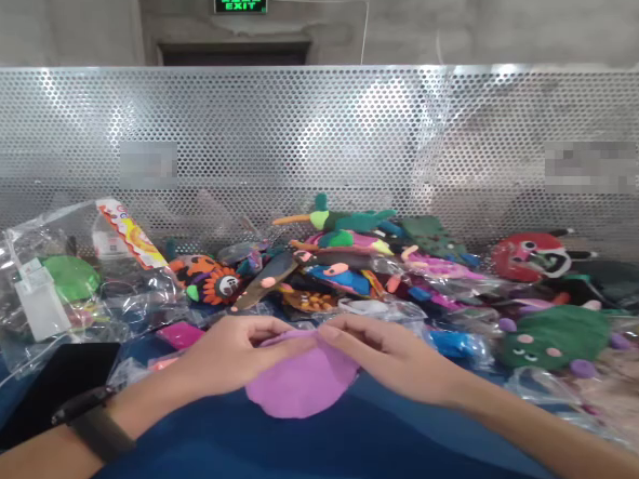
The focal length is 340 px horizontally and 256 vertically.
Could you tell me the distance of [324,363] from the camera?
30.7 cm

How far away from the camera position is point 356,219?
62.0cm

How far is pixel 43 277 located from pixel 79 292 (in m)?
0.101

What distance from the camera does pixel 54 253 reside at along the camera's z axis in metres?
0.554

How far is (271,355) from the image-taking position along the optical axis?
0.280 meters

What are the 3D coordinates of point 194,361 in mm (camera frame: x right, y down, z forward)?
(-97, 128, 243)

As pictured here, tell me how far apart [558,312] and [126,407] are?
1.720 feet

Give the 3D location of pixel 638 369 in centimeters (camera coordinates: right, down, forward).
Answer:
(37.4, 21.2, 48.9)

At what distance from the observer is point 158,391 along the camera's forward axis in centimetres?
21.5

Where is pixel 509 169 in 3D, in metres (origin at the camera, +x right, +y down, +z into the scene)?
(0.328, -0.161, 0.743)

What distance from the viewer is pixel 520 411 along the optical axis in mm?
267

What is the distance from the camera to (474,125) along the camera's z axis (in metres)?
0.706

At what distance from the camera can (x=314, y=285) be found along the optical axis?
68.3cm

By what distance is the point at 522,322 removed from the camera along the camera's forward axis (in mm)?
503
